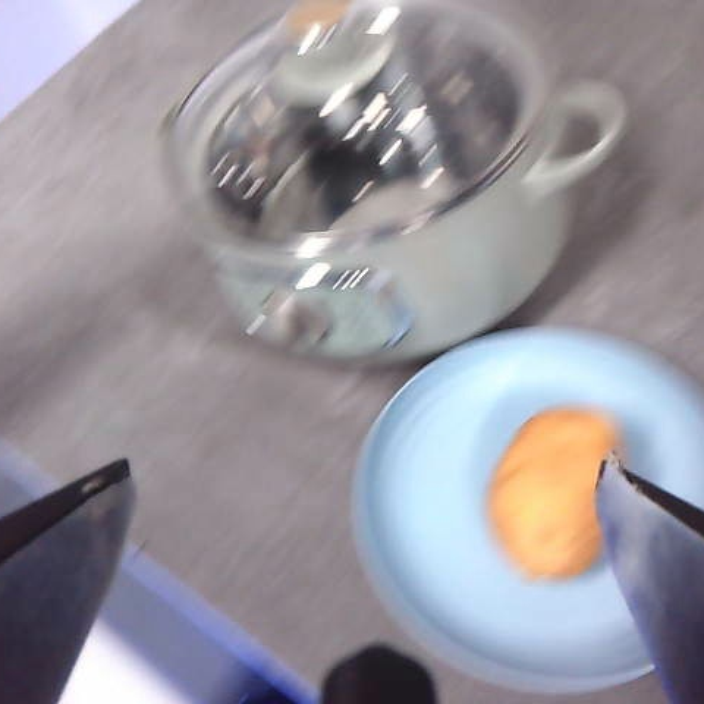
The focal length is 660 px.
To move the plate at (534, 637) onto the spot where the handle at (543, 172) is, which way and how far in camera left/right, up/down and forward/back? [millimetres] Use signs: + is left and up and forward.

-10, 240, 18

Hey, how would you shift the handle at (543, 172) so it ends up where the orange-brown potato at (540, 502) is? Use the camera's left/right, up/down and forward/back. [millimetres] Use signs: + is left and up and forward.

11, -168, -37

